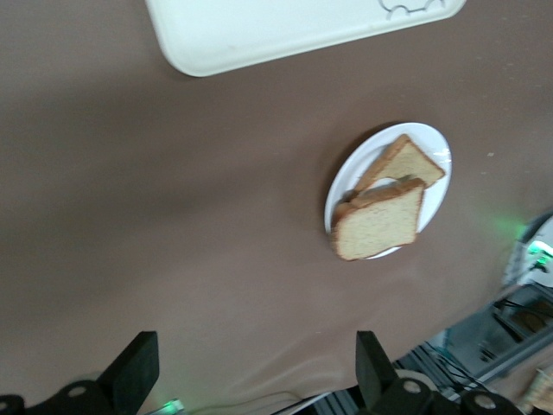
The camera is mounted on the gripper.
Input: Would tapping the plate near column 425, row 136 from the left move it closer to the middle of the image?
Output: no
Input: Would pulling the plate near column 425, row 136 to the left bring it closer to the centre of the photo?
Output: yes
